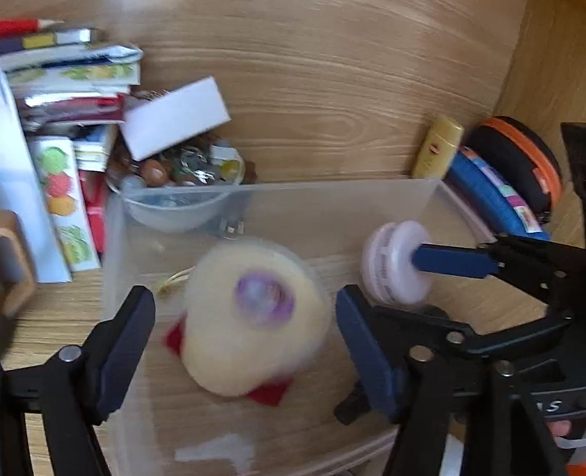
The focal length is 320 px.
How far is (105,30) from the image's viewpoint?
0.565 feet

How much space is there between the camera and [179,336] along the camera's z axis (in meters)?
0.181

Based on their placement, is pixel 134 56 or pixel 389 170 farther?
pixel 389 170

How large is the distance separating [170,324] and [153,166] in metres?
0.106

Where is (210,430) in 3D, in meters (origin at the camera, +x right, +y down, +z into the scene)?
(-0.041, 0.109, 0.148)

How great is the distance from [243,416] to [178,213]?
0.435 feet

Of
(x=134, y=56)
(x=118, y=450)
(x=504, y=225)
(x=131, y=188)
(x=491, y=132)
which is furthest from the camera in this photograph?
(x=491, y=132)

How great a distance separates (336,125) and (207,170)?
0.563 ft

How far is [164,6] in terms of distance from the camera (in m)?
0.180

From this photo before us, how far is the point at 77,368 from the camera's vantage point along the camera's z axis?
0.207ft

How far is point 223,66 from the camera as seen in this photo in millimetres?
237

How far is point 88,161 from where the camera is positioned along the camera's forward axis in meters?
0.147

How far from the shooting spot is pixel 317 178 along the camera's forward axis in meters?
0.363

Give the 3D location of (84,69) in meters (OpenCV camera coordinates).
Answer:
(-0.114, -0.093, 0.128)

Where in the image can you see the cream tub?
(255,312)

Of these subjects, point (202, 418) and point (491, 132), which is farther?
point (491, 132)

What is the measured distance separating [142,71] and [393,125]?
0.943ft

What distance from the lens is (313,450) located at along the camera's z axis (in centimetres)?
15.3
